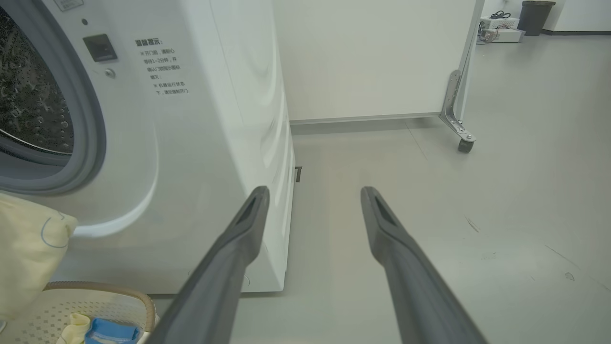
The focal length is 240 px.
**Question:** What's the distance between the dark bin @ 536,16 and the white panel @ 372,57? Tell me briefly.
**Answer:** Close to 103.1 inches.

**Question:** Given 40 inches, is the white panel @ 372,57 nearer the camera than that? (Y/N)
**Answer:** Y

**Question:** Quick sanity check: the caster @ 465,144 more than 50 inches out from the camera? (Y/N)
**Answer:** N

**Question:** What depth would a depth sensor at the camera report for the point at 485,263? Tell me briefly.
**Answer:** Somewhere near 20.3 inches.

